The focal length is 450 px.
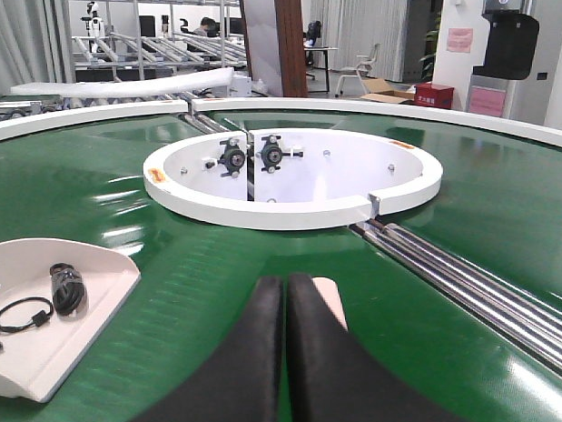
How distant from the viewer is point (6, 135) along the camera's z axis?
120.9 cm

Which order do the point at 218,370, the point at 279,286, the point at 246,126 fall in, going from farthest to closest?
the point at 246,126, the point at 279,286, the point at 218,370

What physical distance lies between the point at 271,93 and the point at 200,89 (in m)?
0.436

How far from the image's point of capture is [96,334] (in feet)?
1.620

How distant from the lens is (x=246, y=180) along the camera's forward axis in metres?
1.226

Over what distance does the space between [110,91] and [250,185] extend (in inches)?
43.55

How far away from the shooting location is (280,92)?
2.245m

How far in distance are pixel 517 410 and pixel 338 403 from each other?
425mm

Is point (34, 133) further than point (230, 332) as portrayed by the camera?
Yes

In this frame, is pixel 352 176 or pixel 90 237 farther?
pixel 352 176

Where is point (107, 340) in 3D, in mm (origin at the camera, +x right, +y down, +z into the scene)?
(-185, 138, 487)

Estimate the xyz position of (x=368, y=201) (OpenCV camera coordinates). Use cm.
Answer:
(14.7, -1.6, 75.8)

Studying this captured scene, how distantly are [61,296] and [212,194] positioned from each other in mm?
641

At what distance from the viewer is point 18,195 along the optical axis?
0.854m

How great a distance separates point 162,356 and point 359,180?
834 mm

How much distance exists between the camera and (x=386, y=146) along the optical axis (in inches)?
44.68

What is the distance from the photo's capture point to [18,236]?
702mm

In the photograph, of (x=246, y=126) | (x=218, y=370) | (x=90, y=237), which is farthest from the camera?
(x=246, y=126)

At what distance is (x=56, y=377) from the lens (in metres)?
0.430

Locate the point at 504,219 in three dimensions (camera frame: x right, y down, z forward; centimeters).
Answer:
(39.5, 1.5, 80.2)

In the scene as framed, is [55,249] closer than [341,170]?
Yes

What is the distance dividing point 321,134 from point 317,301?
45.66 inches

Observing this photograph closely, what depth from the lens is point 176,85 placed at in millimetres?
1990
